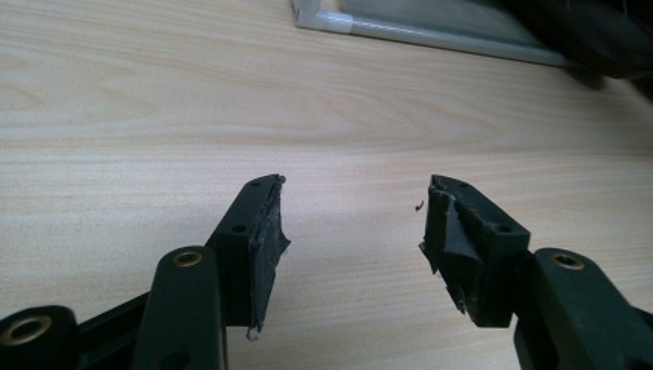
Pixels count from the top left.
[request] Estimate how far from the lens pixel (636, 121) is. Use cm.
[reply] approximately 28.0 cm
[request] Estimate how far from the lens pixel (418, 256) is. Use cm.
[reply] approximately 14.6 cm
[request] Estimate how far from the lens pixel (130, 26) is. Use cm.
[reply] approximately 16.7 cm
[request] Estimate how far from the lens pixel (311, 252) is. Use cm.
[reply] approximately 13.3 cm
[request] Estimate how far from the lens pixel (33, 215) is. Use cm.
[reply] approximately 11.1 cm
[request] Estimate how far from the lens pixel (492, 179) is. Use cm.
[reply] approximately 18.7 cm
